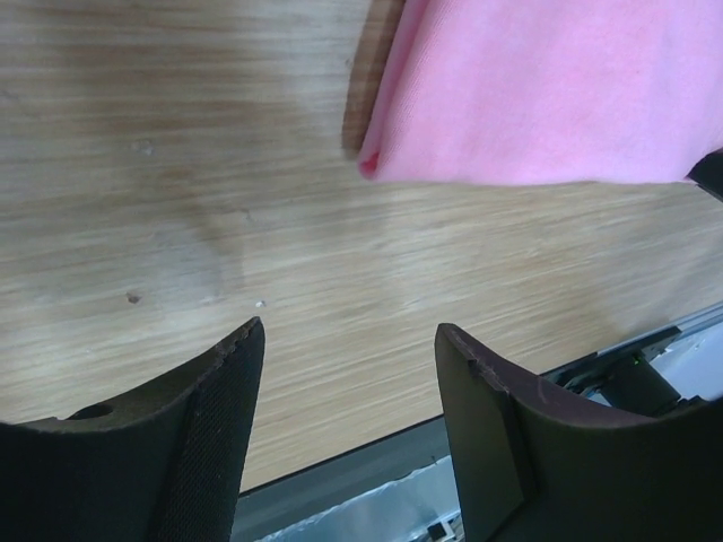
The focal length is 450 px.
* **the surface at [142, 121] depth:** 10.6 centimeters.
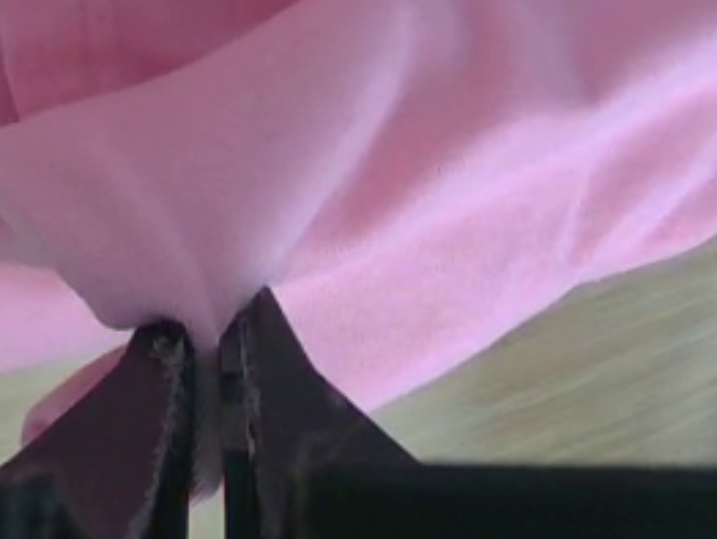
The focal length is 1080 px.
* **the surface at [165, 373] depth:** 10.4 centimeters.
